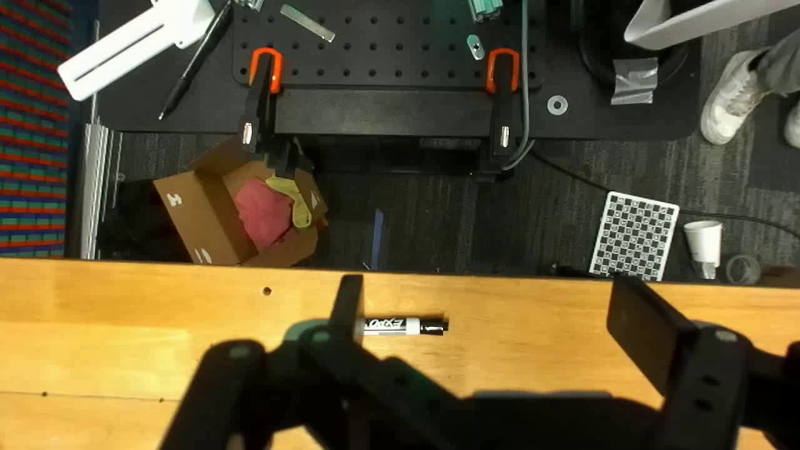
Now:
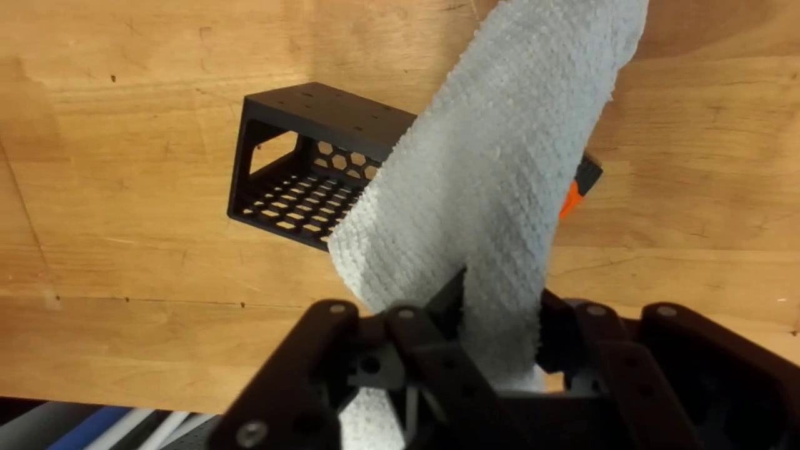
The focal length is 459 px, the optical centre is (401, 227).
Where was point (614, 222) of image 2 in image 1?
out of view
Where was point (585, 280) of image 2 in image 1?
out of view
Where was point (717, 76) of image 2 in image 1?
out of view
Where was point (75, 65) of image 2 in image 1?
out of view
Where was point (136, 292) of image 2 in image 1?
out of view
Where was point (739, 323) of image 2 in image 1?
out of view
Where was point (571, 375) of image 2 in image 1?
on the gripper
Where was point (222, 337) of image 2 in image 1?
out of view
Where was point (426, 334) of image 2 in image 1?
on the gripper
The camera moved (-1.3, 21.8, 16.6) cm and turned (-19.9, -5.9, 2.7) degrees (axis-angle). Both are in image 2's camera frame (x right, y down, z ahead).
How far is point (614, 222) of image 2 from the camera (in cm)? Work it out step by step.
Match in image 1: out of view, so can't triangulate
Depth by eye ≈ 39.2 cm
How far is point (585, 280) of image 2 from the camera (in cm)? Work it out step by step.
Match in image 1: out of view, so can't triangulate
Depth by eye ≈ 41.4 cm
